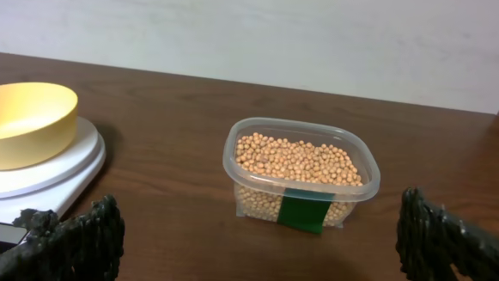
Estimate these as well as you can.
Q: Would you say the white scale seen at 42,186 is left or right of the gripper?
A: left
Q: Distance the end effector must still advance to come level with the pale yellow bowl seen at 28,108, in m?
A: 0.228 meters
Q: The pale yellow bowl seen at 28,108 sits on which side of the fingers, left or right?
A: left
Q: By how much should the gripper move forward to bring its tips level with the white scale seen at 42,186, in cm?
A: 14.5 centimeters
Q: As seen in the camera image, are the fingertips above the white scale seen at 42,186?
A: no
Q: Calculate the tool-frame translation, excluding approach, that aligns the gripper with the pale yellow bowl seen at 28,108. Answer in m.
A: left by 0.266 meters, down by 0.045 meters
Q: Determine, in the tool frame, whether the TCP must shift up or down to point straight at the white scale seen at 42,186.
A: down
